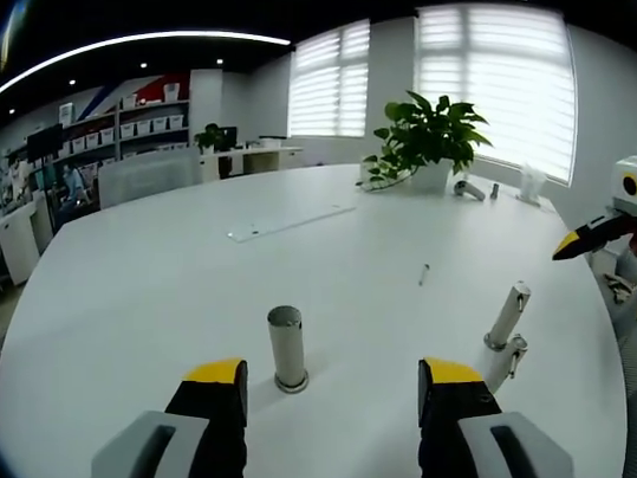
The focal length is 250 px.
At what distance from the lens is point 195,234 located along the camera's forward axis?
0.405 meters

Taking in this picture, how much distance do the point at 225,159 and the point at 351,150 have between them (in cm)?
184.7

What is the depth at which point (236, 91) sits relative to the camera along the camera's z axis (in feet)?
14.992

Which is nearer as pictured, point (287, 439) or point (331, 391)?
point (287, 439)

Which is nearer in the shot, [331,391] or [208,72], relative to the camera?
[331,391]

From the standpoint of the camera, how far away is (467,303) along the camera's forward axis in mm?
240

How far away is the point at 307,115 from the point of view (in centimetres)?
360.5

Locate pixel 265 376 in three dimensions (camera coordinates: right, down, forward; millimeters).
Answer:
(-40, 101, 161)

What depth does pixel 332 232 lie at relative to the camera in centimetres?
42.2

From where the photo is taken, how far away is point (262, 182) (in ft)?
2.696

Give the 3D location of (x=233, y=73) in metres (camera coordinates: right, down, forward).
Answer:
(-1.872, -3.611, 4.362)

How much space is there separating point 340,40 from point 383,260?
3.733m

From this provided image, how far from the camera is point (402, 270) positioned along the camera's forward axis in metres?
0.309

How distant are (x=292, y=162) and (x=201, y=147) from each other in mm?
1221

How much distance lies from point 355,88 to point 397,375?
3407 millimetres

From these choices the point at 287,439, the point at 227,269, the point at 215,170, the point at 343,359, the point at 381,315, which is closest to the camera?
the point at 287,439

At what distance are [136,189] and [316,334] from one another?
88.9cm

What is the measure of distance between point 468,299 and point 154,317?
0.346 meters

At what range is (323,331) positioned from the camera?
208mm

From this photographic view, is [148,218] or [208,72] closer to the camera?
[148,218]

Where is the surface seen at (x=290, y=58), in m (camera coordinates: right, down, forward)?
(-0.530, -3.201, 3.573)

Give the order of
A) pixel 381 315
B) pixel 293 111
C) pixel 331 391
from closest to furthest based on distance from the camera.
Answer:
pixel 331 391 < pixel 381 315 < pixel 293 111

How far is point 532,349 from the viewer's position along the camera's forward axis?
0.528 feet
